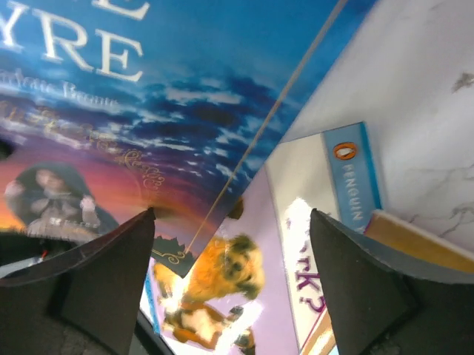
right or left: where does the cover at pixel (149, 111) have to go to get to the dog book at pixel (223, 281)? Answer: Right
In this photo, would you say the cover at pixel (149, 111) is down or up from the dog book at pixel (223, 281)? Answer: Up
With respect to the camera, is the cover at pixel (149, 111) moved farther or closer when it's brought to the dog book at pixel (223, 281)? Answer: Farther
